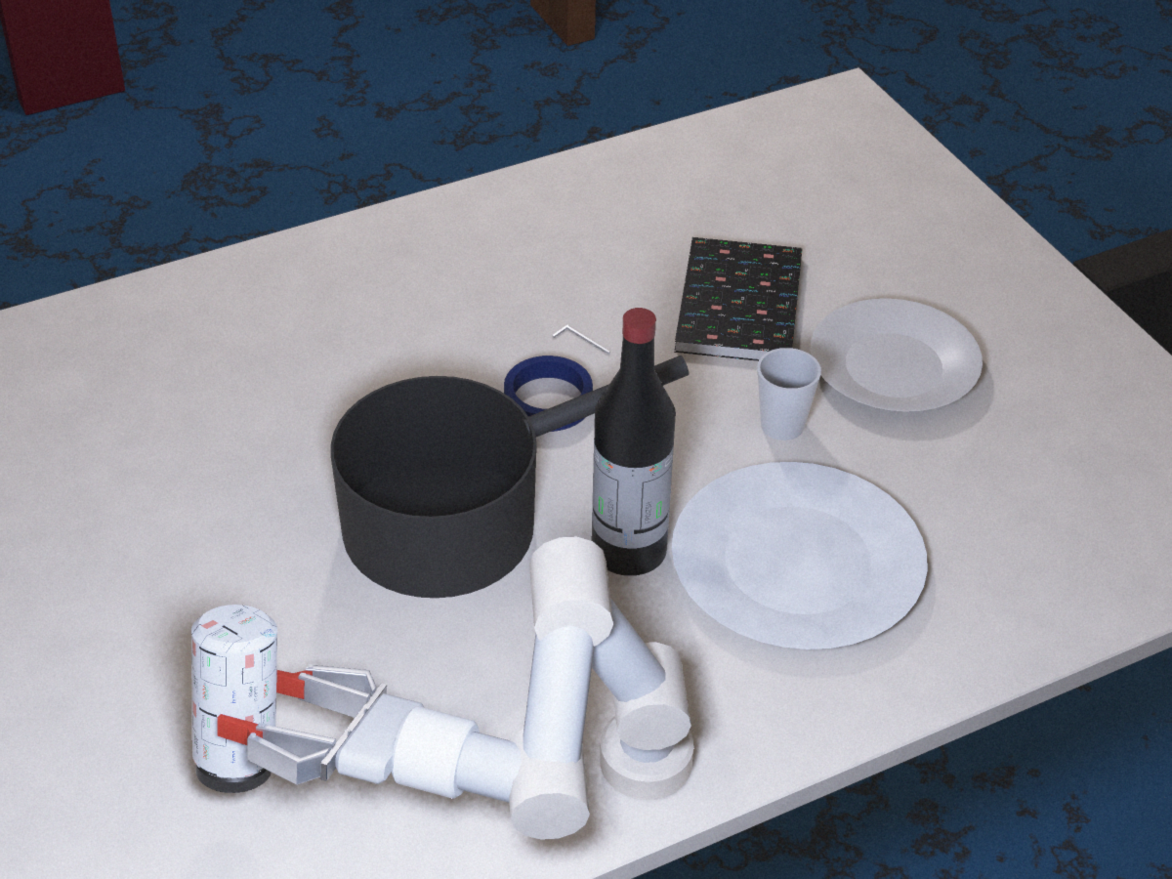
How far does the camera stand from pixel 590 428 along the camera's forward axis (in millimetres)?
2063

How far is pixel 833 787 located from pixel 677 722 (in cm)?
19.6

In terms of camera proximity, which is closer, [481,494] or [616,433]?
[616,433]

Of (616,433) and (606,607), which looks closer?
(606,607)

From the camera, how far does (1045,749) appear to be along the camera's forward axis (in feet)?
8.331

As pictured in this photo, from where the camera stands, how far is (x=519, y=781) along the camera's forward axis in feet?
5.079

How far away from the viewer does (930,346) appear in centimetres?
216.2

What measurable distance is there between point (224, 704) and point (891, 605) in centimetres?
65.7

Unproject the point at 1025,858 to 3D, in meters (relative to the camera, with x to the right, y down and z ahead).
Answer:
(0.549, 0.524, 2.417)

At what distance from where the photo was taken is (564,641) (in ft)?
5.092

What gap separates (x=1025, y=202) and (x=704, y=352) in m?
1.445

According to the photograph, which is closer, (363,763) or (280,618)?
(363,763)

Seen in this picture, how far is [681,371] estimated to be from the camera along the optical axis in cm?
192.5

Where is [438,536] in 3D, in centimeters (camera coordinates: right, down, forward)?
(-14.0, 9.2, 182.3)

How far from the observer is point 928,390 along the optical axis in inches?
83.04

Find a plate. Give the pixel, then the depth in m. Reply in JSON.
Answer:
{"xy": [799, 555], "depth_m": 1.929}

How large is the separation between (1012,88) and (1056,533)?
1.894m

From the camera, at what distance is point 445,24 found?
3.795 metres
